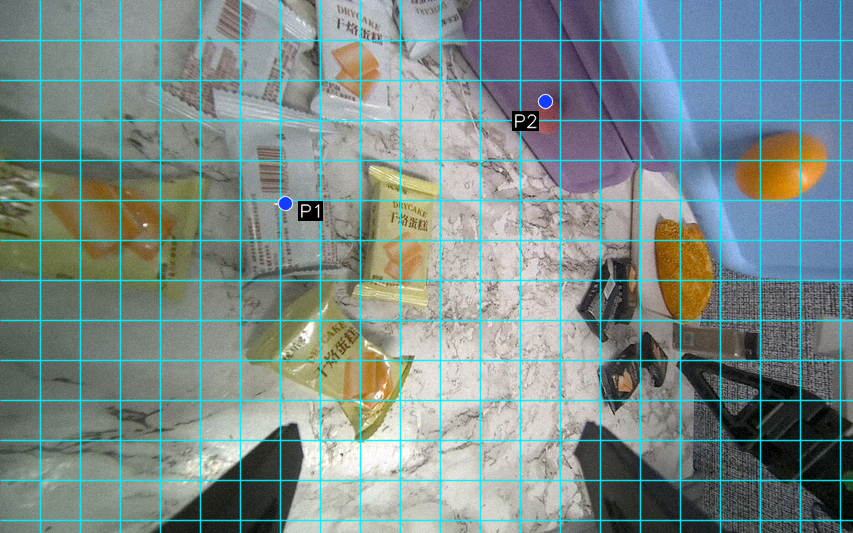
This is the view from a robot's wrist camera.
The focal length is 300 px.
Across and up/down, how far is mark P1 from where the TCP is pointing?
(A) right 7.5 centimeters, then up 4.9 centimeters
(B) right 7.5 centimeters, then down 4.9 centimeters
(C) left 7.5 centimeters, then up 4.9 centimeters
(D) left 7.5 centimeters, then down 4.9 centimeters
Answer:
(C)
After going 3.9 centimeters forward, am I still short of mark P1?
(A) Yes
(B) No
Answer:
(A)
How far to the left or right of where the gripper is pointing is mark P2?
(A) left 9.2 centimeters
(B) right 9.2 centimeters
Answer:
(B)
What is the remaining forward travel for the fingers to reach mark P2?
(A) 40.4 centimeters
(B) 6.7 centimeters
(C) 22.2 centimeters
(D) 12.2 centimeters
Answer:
(C)
